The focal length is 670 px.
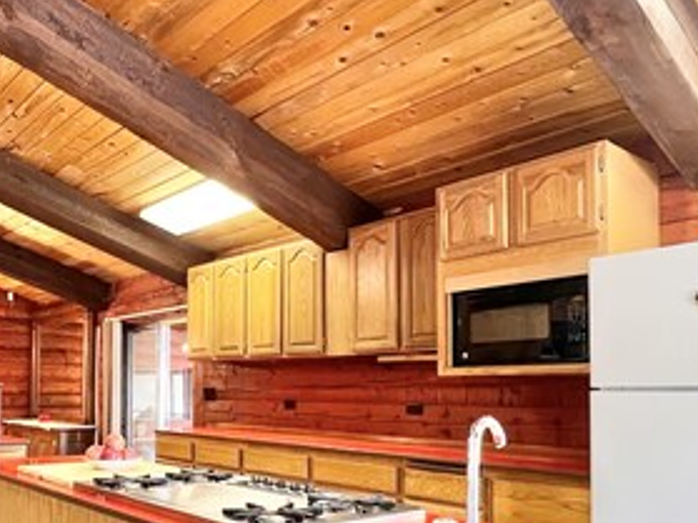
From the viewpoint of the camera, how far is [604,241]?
301 centimetres

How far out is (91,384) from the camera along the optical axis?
676 cm

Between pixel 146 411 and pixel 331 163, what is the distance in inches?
153

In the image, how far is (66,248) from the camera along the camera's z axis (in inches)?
238

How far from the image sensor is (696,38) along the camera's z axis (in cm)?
272

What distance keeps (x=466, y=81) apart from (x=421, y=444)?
1914 millimetres

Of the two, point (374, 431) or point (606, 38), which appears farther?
point (374, 431)

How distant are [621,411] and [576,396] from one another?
3.00 ft

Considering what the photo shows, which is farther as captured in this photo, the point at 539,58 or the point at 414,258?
the point at 414,258

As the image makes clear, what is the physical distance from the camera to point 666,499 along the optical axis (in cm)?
239

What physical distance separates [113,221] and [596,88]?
10.5 ft

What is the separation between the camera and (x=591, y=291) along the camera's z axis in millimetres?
2718

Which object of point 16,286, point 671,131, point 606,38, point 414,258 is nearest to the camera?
point 606,38

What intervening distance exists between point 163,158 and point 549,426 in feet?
8.50

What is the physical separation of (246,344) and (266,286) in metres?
0.42

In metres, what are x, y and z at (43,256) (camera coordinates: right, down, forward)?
(-3.05, -0.06, 6.38)

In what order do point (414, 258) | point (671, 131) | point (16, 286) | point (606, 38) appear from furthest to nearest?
point (16, 286)
point (414, 258)
point (671, 131)
point (606, 38)

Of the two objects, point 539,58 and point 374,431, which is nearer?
point 539,58

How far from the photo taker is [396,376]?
13.8ft

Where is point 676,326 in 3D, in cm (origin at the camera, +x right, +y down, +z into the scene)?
(104, 25, 248)

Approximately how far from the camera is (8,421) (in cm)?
686

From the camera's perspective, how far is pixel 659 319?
252 centimetres

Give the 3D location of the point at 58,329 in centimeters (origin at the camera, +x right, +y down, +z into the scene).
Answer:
(-338, 77, 734)
